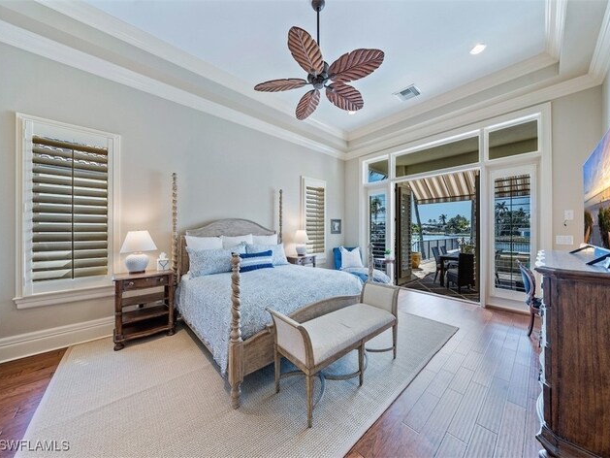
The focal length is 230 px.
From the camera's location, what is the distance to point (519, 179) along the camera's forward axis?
364cm

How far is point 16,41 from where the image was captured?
237cm

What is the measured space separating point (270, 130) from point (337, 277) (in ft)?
10.5

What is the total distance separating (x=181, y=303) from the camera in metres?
2.95

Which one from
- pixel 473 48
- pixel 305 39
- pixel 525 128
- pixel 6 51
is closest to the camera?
pixel 305 39

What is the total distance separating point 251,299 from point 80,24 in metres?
3.38

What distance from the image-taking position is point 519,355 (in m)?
2.41

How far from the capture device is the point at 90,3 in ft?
7.69

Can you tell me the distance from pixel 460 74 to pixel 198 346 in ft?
16.8

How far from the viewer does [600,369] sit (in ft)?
3.66

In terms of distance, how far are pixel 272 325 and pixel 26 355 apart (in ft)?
8.99

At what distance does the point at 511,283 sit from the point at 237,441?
14.5ft

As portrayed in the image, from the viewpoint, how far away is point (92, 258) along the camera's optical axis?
9.10 ft

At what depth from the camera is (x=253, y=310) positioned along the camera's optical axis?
1895mm

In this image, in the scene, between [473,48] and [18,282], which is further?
[473,48]

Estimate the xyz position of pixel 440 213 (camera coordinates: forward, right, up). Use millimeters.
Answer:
(6590, 3875, 428)

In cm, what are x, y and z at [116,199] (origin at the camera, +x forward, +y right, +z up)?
(291, -238, 37)

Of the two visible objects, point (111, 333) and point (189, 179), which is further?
point (189, 179)

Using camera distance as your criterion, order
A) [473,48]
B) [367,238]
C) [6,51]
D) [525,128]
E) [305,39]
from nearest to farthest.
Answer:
[305,39] → [6,51] → [473,48] → [525,128] → [367,238]

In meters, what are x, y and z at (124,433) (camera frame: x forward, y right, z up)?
(1.52, -1.19, -1.35)

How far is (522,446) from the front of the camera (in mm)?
1428

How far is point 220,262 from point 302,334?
6.37 ft
